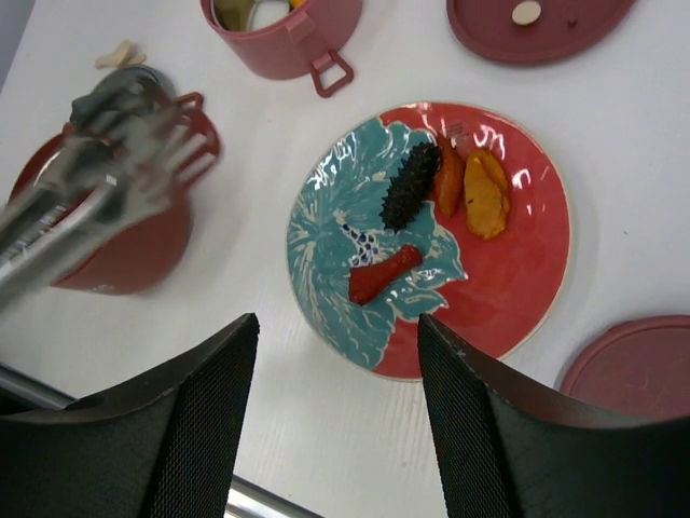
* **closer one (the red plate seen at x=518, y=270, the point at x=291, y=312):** red plate seen at x=518, y=270
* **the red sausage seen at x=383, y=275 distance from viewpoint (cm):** 31.7
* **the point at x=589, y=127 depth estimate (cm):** 31.0
